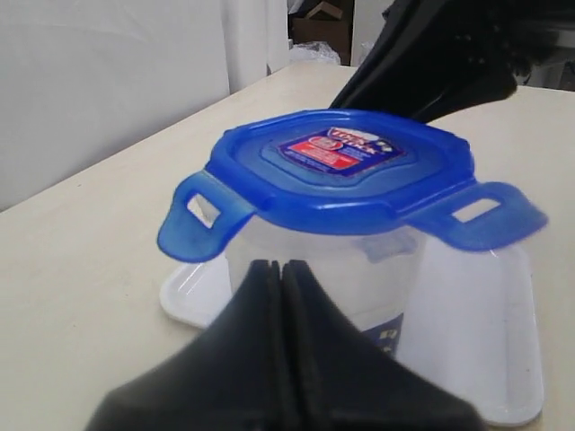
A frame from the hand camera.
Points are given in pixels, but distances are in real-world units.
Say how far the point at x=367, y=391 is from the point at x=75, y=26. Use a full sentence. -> Measured point to point, the point at x=367, y=391 and the point at x=75, y=26 are 561 mm apart.
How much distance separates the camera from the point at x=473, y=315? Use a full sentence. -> Along the camera's viewing axis, the point at x=473, y=315 is 325 mm out.
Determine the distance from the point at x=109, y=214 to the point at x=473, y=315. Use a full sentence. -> From the point at x=109, y=214 to the point at x=473, y=315 it is 350 mm.
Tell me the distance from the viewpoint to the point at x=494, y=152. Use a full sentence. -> In this image, the depth of the point at x=494, y=152 is roughly 577 mm.
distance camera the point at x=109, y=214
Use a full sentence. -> The point at x=109, y=214 has a depth from the camera of 456 mm.
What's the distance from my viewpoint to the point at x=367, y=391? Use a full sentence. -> The point at x=367, y=391 appears at a camera distance of 62 mm.
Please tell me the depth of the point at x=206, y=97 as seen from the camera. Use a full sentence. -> The estimated depth of the point at x=206, y=97 from the camera is 766 mm.
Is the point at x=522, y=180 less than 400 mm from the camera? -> no
